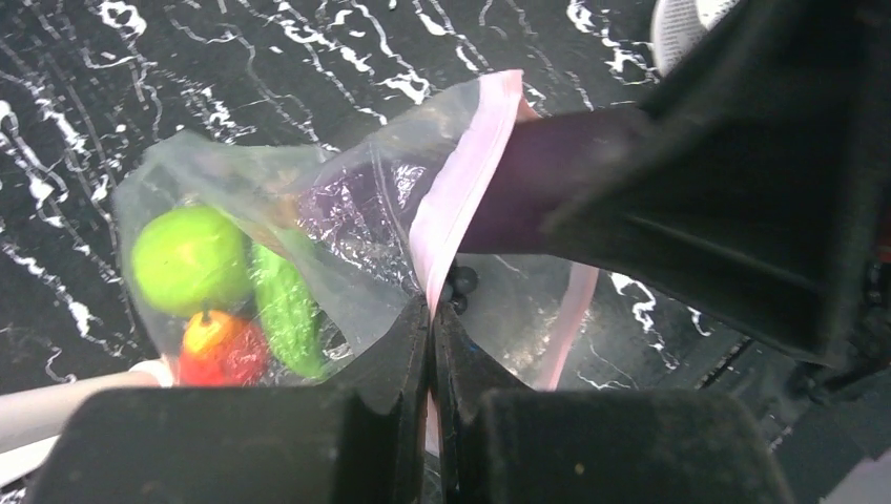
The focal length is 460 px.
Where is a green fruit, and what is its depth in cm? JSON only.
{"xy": [190, 263], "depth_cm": 28.4}
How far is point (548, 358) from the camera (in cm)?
35.5
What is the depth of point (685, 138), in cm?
9.5
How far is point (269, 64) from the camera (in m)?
0.377
